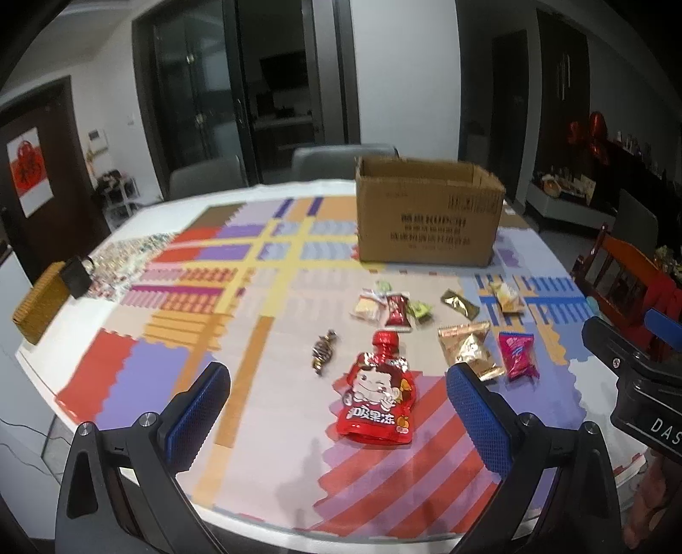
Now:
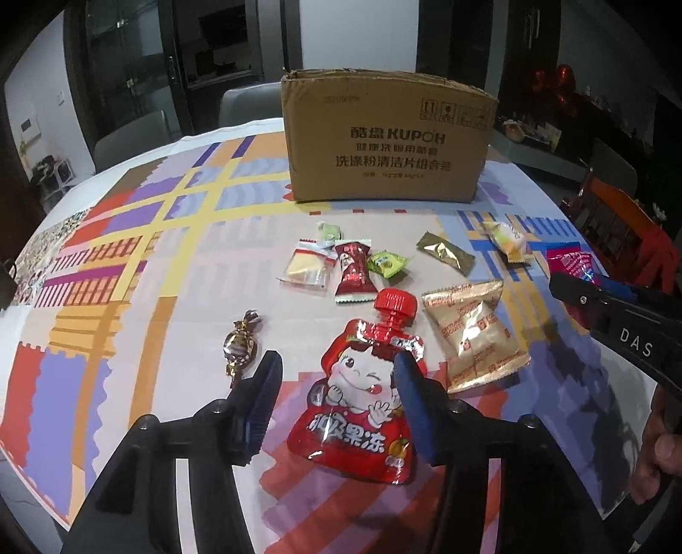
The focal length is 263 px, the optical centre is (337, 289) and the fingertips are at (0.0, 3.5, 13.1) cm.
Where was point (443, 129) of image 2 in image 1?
[464, 216]
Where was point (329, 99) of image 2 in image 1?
[388, 194]
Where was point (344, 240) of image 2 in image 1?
[392, 292]
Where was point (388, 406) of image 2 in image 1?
[392, 398]
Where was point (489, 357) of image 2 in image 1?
[475, 368]
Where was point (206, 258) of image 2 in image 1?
[297, 294]
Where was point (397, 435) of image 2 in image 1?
[400, 414]
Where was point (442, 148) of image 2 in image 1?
[463, 229]
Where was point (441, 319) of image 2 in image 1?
[447, 344]
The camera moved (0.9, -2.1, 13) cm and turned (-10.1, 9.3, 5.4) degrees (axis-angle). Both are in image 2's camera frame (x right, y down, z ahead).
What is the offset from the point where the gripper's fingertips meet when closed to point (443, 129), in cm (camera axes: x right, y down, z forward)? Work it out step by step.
In image 1: (464, 216)
Lens distortion: too large to triangulate
Depth ~ 21.9 cm
Right of the camera ~ 11.0 cm
Down from the camera ~ -16.6 cm
Offset = (right, down, depth) - fingertips = (11.0, -16.6, 21.9) - (0.0, 3.5, 13.1) = (11.0, -20.1, 8.8) cm
Between the fingers? no
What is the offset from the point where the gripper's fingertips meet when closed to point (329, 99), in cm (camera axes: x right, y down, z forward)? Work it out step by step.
In image 1: (388, 194)
Lens distortion: too large to triangulate
Depth ~ 19.7 cm
Right of the camera ~ -0.8 cm
Down from the camera ~ -17.7 cm
Offset = (right, down, depth) - fingertips = (-0.8, -17.7, 19.7) - (0.0, 3.5, 13.1) = (-0.8, -21.2, 6.6) cm
Between the fingers? no
